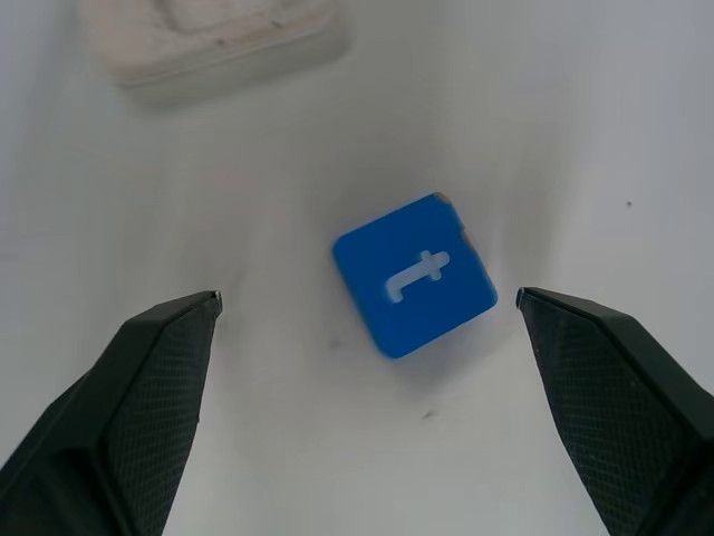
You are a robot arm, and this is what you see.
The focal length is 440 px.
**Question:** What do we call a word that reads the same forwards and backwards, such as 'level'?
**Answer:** A word that reads the same in both directions is called a palindrome.

**Question:** Can you measure the tile at pixel 414,274 to the surface at 119,375? No need to be exact.
**Answer:** 0.07 meters

**Question:** Going by depth from the camera, is the tile at pixel 414,274 the nearer one relative to the surface at 138,452? Yes or no?
**Answer:** no

**Question:** Which has the lower depth value, the surface at 585,408 or the surface at 272,283?
**Answer:** the surface at 585,408

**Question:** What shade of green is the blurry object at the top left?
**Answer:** The blurry object at the top left isn't green; it is off-white.

**Question:** camera to the surface at 402,327 distance pls
No need to be exact.
**Answer:** 0.10 meters

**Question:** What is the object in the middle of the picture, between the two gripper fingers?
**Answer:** A blue letter tile

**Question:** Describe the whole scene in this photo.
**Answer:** A small blue square tile with a pale letter on it lies on a whitish surface, between two dark gripper fingers that reach in from the lower left and lower right. A blurry off-white object with rounded corners is partly visible at the top left. A few small dark specks dot the surface.

